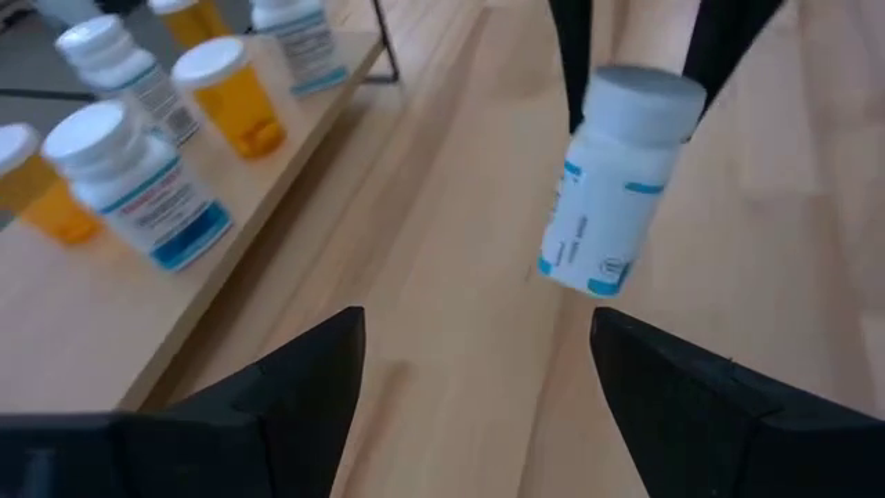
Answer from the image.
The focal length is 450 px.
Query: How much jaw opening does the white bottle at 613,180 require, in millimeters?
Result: Roughly 37 mm.
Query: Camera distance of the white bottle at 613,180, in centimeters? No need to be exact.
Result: Roughly 16 cm.
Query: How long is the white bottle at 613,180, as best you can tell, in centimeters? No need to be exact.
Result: Roughly 9 cm.
